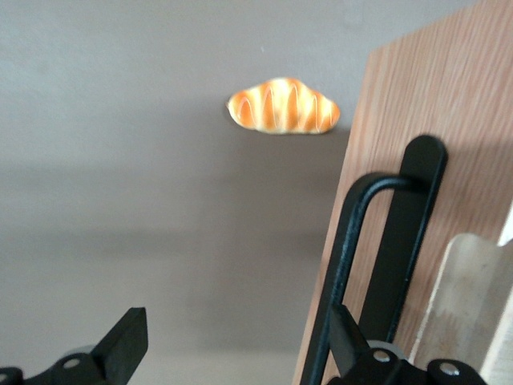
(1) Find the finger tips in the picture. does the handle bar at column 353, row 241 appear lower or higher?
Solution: The handle bar at column 353, row 241 is higher in the picture.
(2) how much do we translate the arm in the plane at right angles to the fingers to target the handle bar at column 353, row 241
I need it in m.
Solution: Approximately 0.057 meters to the right and 0.033 meters up.
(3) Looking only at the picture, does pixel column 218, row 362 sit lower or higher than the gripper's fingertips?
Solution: Pixel column 218, row 362 is lower in the picture.
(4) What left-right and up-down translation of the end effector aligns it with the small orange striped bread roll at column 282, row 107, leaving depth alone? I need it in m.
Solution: Approximately 0.040 meters to the right and 0.121 meters up.
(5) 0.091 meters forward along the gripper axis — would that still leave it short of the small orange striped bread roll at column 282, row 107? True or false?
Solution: True
